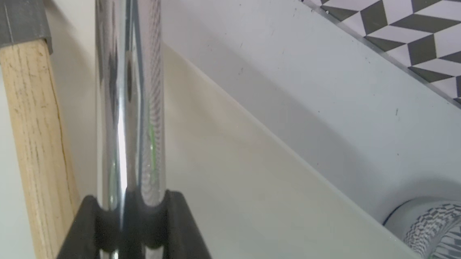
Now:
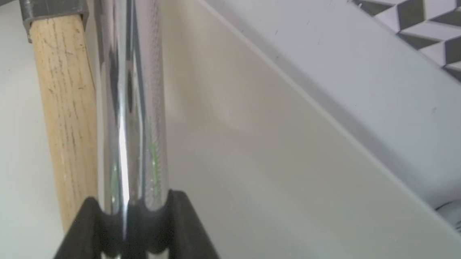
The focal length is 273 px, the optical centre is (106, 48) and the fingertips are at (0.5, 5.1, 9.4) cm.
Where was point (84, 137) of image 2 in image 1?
[46, 151]
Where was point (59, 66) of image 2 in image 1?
[23, 88]
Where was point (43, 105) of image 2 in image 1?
[12, 124]
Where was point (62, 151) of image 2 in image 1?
[27, 165]
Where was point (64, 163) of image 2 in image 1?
[29, 175]
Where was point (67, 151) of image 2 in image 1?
[32, 164]
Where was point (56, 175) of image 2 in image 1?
[24, 187]
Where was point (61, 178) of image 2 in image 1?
[27, 189]
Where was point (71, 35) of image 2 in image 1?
[34, 58]
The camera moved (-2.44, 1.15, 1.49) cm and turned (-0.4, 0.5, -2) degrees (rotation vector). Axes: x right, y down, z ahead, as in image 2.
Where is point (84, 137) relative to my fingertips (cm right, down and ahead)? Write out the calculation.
In image 1: (46, 151)
Lens distortion: small
Corrected for the turn = (46, 151) rotated by (0.4, -0.5, 2) degrees = (40, 147)
Shift in x = 40 - 84 = -44 px
Pixels from centre = 40 - 106 = -66 px
Depth = (focal length · move right - pixels from centre · move ahead) / shift = (273 · (-2.44) - (-66) · 1.49) / (-44) = (-666.12 - (-98.34)) / (-44) = -567.78 / (-44) = 12.9 cm
Right of the camera ≈ -1.0 cm
Down from the camera ≈ 3.9 cm
From the fingertips = (right, down, depth) - fingertips = (-1.0, 3.9, 12.9) - (0.5, 5.1, 9.4) = (-1.5, -1.2, 3.5) cm
Would closing now pinch that exact spot? no
